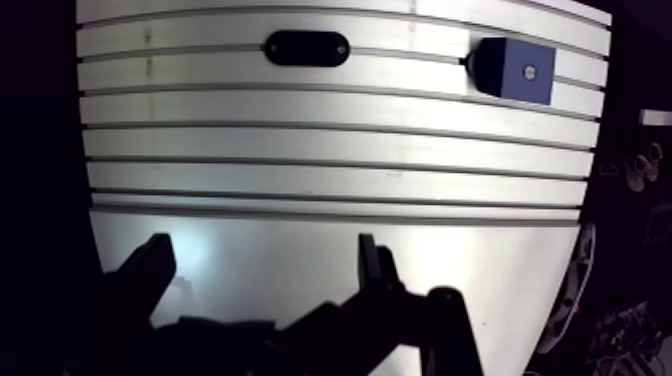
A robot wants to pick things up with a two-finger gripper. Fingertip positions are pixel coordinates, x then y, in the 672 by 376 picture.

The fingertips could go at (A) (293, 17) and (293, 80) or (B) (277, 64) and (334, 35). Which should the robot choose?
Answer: A

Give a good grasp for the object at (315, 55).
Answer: [[306, 73], [307, 22]]

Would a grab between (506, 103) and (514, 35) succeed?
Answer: Yes

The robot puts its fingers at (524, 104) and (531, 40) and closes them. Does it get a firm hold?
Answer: Yes

